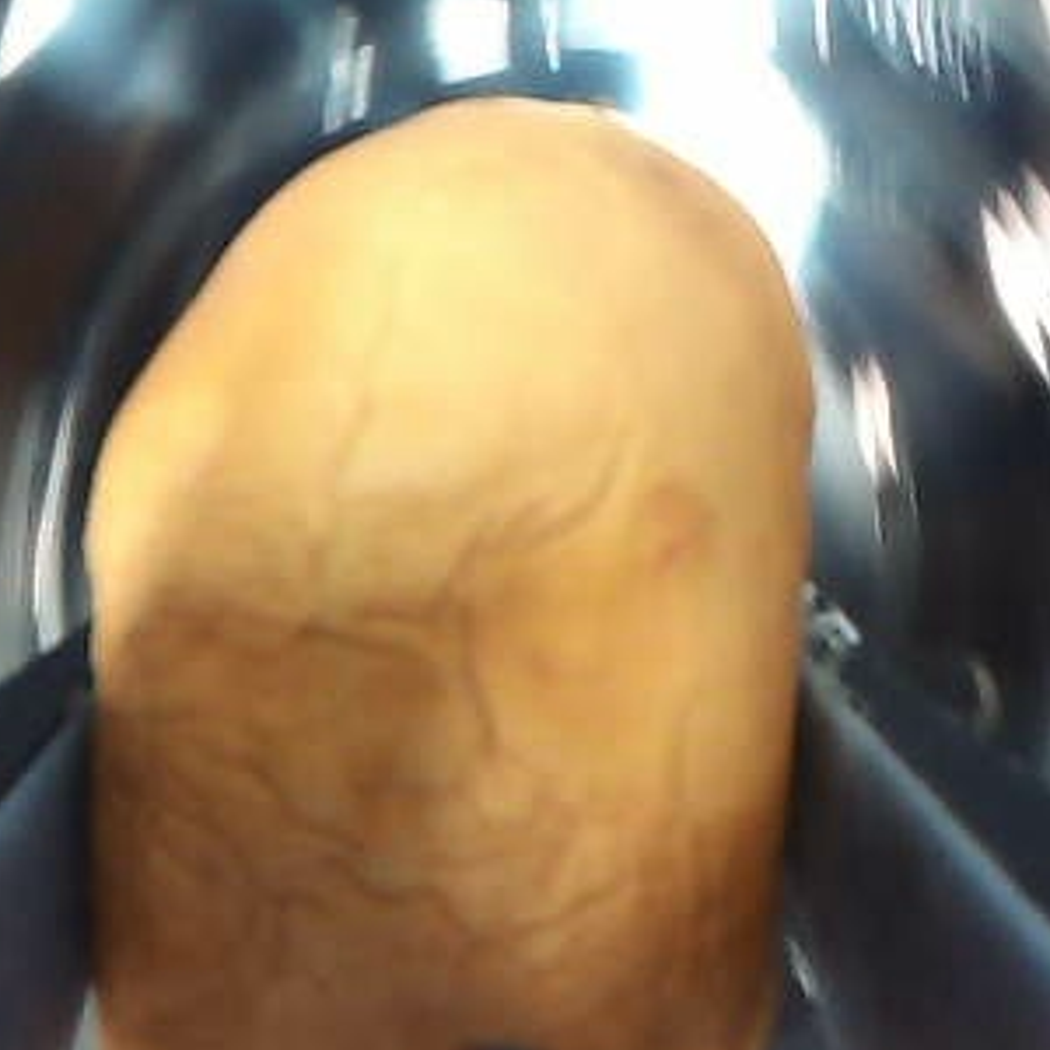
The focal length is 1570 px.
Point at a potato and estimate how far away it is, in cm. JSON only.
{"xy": [442, 638], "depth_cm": 9.3}
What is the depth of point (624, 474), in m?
0.10
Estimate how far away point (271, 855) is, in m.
0.10
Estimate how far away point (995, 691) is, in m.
0.24
